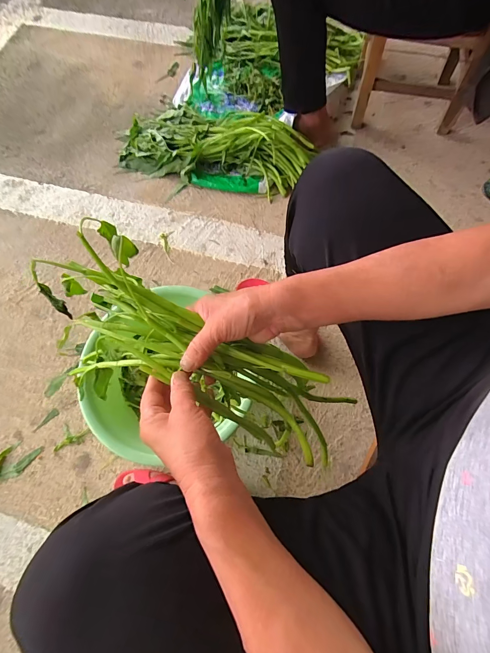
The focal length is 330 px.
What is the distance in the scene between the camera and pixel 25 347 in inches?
30.53

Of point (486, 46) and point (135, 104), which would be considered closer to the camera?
point (486, 46)

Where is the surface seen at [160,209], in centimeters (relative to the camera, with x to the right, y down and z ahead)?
(-23.2, -32.0, 89.5)

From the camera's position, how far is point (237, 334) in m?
0.32

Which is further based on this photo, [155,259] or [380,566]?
[155,259]

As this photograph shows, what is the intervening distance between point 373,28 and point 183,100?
0.54 meters

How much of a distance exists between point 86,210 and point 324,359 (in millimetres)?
733

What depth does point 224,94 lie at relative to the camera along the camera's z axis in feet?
3.32

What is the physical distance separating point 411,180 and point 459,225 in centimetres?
18.5

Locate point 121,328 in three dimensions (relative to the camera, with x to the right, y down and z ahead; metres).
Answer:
(-0.139, 0.002, 0.369)

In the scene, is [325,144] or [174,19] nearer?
[325,144]

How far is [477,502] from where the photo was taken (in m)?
0.23

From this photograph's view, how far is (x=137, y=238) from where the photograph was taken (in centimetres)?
86.2

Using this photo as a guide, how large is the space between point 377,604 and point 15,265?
0.97 metres

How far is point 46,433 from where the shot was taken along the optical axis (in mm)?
707

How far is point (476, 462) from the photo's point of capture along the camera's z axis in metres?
0.25

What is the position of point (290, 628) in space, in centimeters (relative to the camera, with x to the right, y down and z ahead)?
(3.0, 20.0, 21.6)

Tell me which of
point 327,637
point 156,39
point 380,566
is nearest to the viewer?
point 327,637

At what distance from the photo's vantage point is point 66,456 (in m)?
0.69

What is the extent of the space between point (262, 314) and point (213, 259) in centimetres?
56.9

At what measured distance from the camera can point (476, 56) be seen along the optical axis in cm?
79.6

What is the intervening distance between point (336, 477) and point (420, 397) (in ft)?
1.35

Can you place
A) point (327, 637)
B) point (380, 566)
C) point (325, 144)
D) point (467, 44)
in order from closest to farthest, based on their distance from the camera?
point (327, 637) → point (380, 566) → point (467, 44) → point (325, 144)
